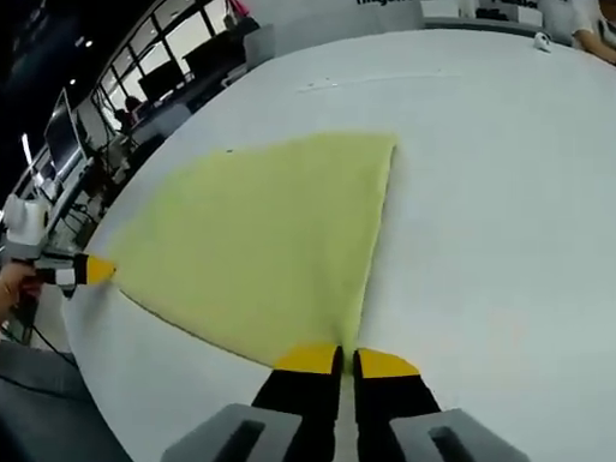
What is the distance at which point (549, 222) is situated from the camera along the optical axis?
11.1 cm

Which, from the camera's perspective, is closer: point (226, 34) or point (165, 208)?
point (165, 208)

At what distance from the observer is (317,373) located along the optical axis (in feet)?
0.27

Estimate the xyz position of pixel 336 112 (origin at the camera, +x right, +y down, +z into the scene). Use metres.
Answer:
(0.034, -0.156, 0.305)

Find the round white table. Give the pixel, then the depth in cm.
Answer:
(544,196), 12.3 cm

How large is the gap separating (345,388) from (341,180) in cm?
15.1

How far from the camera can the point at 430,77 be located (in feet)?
0.99

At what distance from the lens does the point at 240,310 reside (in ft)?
0.52

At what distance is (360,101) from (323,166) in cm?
15.4

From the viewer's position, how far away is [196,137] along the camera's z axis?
1.609ft

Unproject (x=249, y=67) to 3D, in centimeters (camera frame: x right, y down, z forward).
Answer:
(-59.2, -148.6, 193.5)

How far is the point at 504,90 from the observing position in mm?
225

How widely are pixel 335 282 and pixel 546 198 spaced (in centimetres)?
16.6

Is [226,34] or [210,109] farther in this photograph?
[226,34]

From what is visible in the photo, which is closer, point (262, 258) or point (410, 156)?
point (262, 258)

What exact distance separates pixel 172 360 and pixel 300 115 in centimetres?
33.3

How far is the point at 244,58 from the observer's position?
2151mm

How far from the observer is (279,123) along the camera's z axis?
34.8 cm
